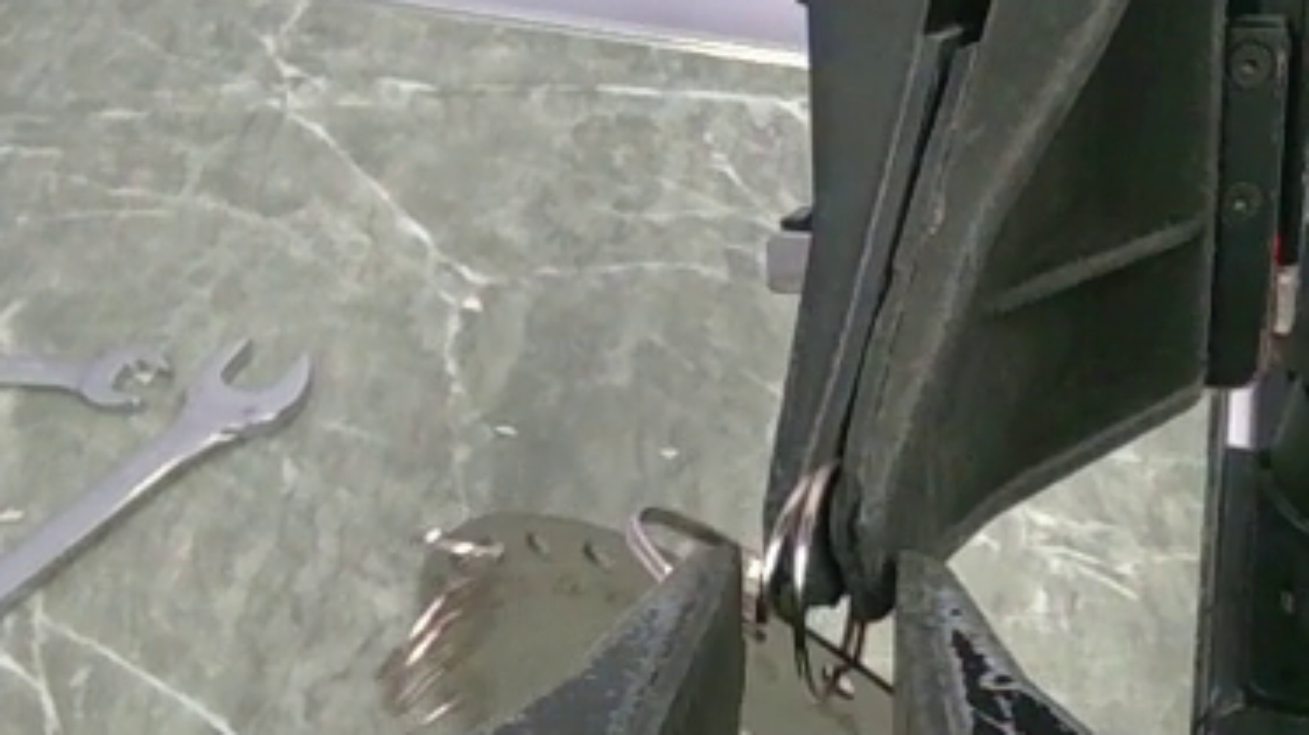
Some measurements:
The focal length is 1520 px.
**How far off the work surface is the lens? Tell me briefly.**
The camera is at 472 mm.

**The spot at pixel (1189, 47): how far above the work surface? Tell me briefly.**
Its height is 359 mm.

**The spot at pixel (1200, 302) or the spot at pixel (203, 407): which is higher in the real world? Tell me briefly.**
It's the spot at pixel (1200, 302).

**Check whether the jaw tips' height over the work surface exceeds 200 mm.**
Yes

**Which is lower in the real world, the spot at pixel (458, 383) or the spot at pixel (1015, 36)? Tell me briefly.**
The spot at pixel (458, 383) is lower.

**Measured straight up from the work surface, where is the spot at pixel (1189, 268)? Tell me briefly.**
Its height is 334 mm.

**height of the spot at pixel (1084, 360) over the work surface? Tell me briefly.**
It's 332 mm up.

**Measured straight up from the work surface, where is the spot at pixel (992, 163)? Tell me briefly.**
Its height is 366 mm.

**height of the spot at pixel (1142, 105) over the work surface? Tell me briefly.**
Its height is 353 mm.

